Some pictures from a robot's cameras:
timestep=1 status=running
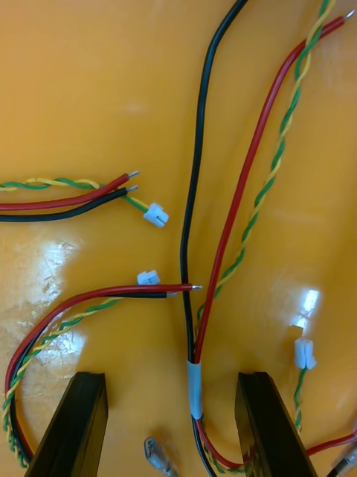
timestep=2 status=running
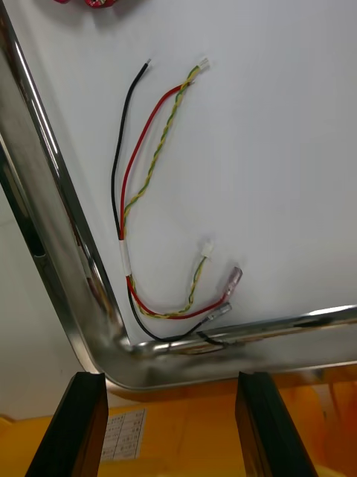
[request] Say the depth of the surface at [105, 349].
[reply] approx. 18.9 cm
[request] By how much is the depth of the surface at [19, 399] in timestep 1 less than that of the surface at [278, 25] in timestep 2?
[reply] 3.9 cm
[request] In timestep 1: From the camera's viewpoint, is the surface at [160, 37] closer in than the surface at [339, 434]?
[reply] yep
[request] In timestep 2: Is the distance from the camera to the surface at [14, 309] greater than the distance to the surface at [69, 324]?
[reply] yep
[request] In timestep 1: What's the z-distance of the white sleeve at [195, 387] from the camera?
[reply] approx. 9.6 cm
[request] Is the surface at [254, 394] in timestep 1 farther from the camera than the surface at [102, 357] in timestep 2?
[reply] nope
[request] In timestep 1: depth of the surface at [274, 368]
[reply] approx. 9.9 cm
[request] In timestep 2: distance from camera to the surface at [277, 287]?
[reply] approx. 17.5 cm
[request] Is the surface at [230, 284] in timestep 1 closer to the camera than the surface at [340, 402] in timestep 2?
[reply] yep
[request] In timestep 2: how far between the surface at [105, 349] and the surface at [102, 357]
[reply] approx. 0.6 cm
